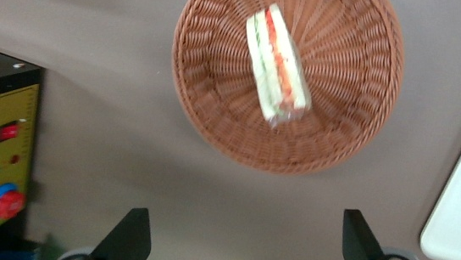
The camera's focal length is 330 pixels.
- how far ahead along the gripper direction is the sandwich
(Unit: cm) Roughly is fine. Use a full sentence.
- Along the gripper's pointing direction, the sandwich lies ahead of the fingertips by 22 cm.
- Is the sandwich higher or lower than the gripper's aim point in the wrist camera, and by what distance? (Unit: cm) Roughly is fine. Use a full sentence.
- In the gripper's frame, the sandwich sits relative to its pointing line, up or down, at 6 cm up.
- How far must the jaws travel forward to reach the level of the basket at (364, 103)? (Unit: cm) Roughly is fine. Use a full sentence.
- The remaining forward travel before the fingers are even with the basket is 29 cm.
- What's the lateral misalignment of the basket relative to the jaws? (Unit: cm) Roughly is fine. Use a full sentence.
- The sideways correction needed to align the end effector with the basket is 14 cm to the right.
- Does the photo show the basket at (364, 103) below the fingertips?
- No.
